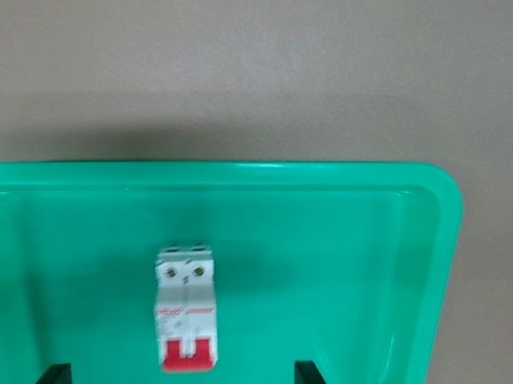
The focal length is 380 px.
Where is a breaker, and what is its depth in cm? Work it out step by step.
Location: (185, 309)
Edge pixels: (155, 309), (215, 307)
Apparent size = √((215 - 155)² + (309 - 307)²) = 60 px
True size ≈ 3.7 cm
Depth = focal length · true size / apparent size = 380 · 3.7 / 60 = 23.4 cm
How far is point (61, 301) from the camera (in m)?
0.29
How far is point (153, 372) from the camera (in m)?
0.32
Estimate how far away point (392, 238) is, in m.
0.28
